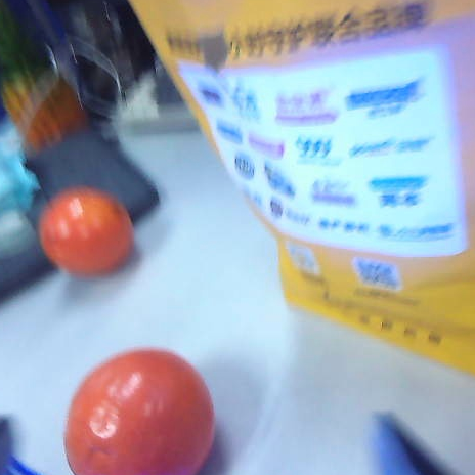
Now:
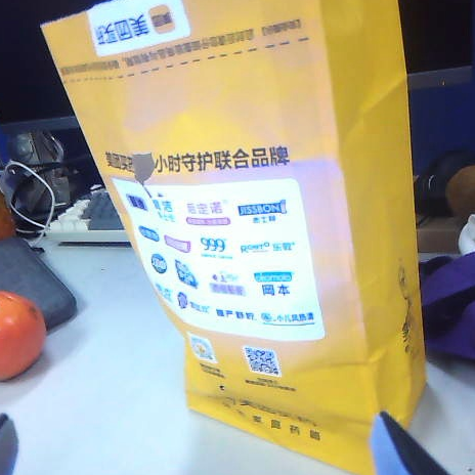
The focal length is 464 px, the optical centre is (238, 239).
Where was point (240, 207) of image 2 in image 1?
[349, 98]
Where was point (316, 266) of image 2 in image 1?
[460, 170]
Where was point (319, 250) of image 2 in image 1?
[467, 148]
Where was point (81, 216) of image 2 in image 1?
[150, 98]
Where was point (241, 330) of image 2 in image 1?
[351, 243]
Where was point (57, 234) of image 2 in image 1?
[130, 122]
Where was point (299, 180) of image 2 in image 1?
[441, 51]
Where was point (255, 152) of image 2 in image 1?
[370, 16]
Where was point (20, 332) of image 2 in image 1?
[110, 234]
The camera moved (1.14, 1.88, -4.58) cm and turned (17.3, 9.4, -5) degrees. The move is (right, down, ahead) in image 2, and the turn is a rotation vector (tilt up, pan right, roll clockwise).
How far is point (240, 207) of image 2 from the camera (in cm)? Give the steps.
In image 1: (349, 98)
Lens distortion: small
With the camera's turn undone = (349, 98) rotated by (-17.3, -9.4, 5) degrees = (273, 250)
Parallax in y = 250 − 207 = 43 px
Pixels from centre = 250 − 239 = 11 px
Depth = (focal length × move down − pixels from centre × move ahead) / parallax = (464 × 1.88 − 11 × (-4.58)) / 43 = (872.32 − (-50.38)) / 43 = 922.7 / 43 = 21.5 cm
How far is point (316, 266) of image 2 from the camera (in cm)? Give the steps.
In image 1: (460, 170)
Lens distortion: small
With the camera's turn undone = (460, 170) rotated by (-17.3, -9.4, 5) degrees = (372, 327)
Parallax in y = 327 − 266 = 61 px
Pixels from centre = 327 − 239 = 88 px
Depth = (focal length × move down − pixels from centre × move ahead) / parallax = (464 × 1.88 − 88 × (-4.58)) / 61 = (872.32 − (-403.04)) / 61 = 1275.36 / 61 = 20.9 cm
